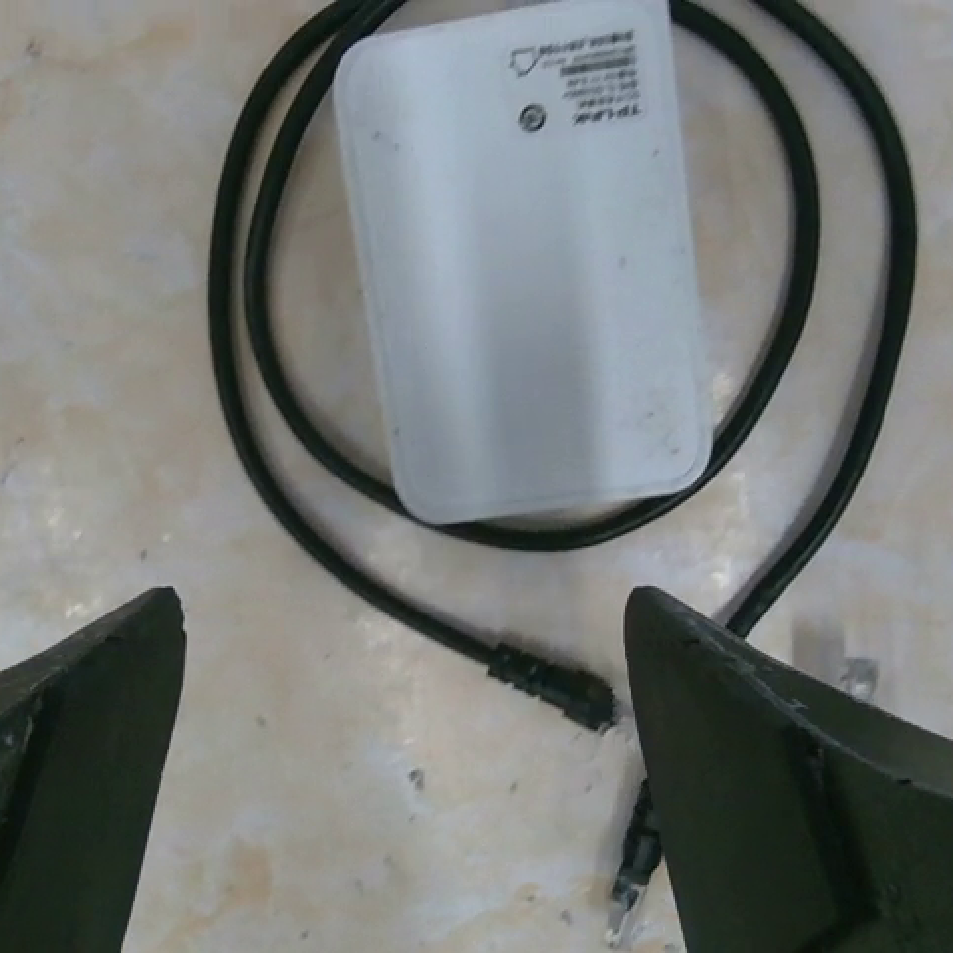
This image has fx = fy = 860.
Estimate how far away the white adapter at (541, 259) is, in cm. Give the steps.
Physical span ~ 7.0 cm
Endpoints: (362, 280), (691, 242)
Span in the image = sqrt((691 - 362)**2 + (280 - 242)**2) = 331 px
Distance from the camera = focal length * physical span / span in the image = 860 * 7.0 / 331 = 18.2 cm
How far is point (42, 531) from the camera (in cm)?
22.6
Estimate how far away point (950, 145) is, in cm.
19.0
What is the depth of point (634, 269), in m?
0.180
